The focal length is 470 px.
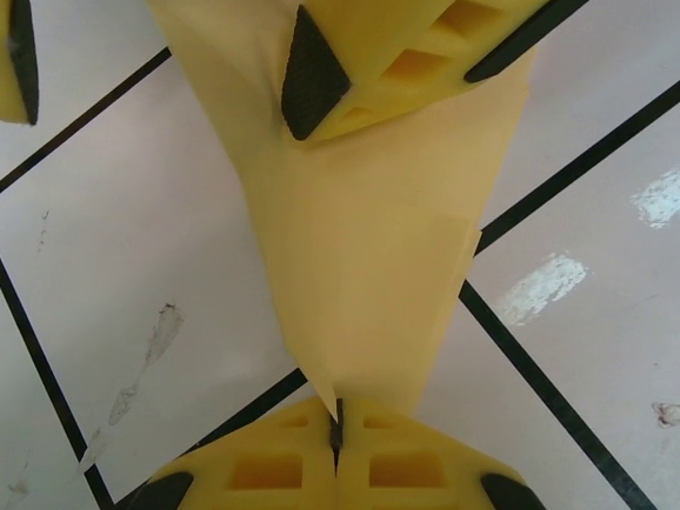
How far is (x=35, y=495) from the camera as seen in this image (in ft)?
0.379

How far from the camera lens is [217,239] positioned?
0.120m

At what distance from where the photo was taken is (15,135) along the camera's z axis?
0.141 metres

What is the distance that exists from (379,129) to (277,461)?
3.04 inches

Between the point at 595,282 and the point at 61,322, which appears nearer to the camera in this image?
the point at 595,282

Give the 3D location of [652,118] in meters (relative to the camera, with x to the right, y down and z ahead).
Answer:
(0.071, -0.031, 0.105)

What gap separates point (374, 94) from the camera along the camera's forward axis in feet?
0.257

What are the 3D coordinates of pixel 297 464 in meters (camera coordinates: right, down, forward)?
(-0.007, 0.032, 0.071)

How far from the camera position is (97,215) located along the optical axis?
12.9 cm

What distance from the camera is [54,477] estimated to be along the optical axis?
11.5 cm

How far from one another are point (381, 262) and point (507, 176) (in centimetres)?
3.6

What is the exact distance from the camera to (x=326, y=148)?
0.376 feet

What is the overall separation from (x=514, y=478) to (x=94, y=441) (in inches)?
4.00

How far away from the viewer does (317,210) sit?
114mm

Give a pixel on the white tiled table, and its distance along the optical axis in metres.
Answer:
(134, 262), 0.124 metres

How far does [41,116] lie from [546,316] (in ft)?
0.502

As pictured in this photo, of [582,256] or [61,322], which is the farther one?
[61,322]

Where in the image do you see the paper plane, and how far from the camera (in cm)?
(367, 275), 10.8 cm
